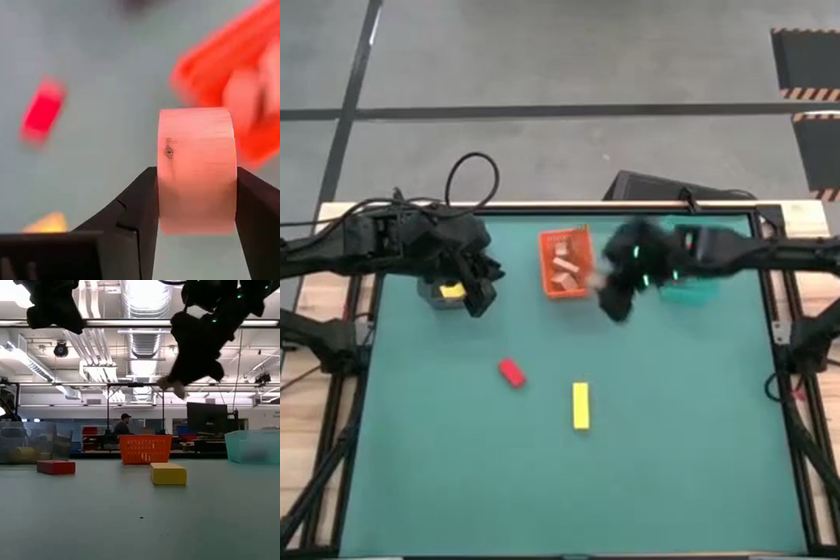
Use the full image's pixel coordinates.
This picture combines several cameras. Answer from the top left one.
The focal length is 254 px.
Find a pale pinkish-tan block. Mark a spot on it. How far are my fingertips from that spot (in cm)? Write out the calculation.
Where the fingertips would meet: pixel (201, 181), depth ~ 10.9 cm
Pale pinkish-tan block: pixel (197, 180), depth ~ 9.5 cm
Ahead = object depth - fingertip depth = 9.5 - 10.9 = -1.4 cm
Right of the fingertips ~ -0.3 cm
Down from the fingertips ~ -0.3 cm
Total distance = sqrt(ahead**2 + right**2 + down**2) = sqrt((-1.4)**2 + (-0.3)**2 + (-0.3)**2) = 1.5 cm
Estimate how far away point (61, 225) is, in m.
0.251
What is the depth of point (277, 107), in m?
0.235
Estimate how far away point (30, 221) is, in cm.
26.6
